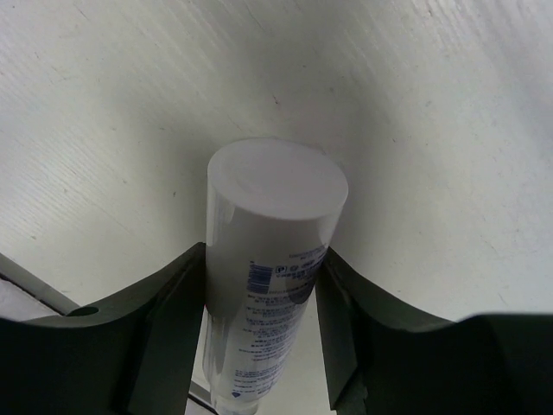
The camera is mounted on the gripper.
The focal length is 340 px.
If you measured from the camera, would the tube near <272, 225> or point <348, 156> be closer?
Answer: The tube near <272, 225>.
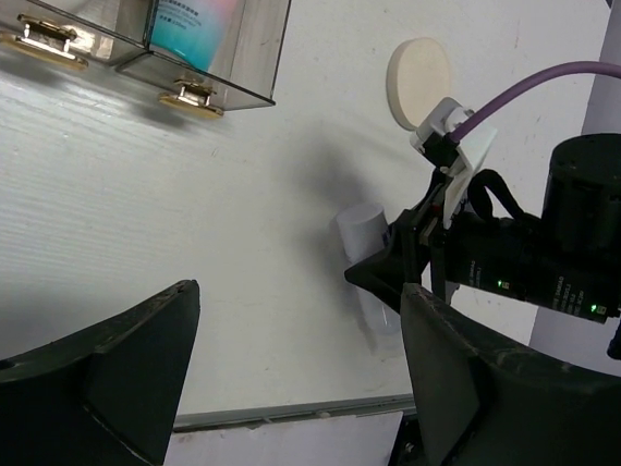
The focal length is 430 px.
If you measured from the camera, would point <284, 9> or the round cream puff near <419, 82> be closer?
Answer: Point <284, 9>.
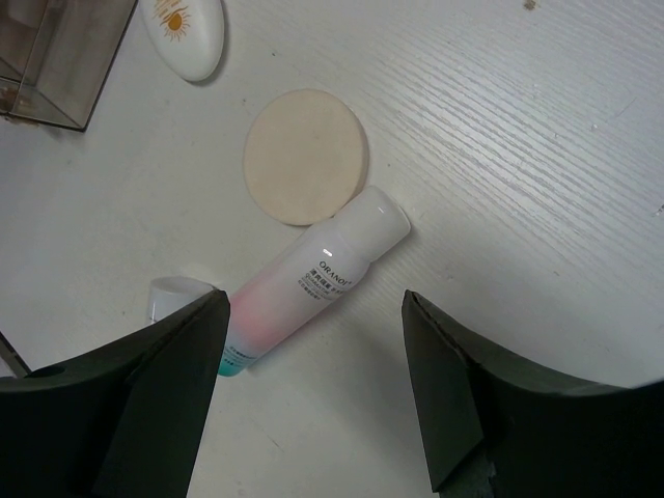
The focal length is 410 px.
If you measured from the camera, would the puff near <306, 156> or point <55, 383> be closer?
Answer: Point <55, 383>.
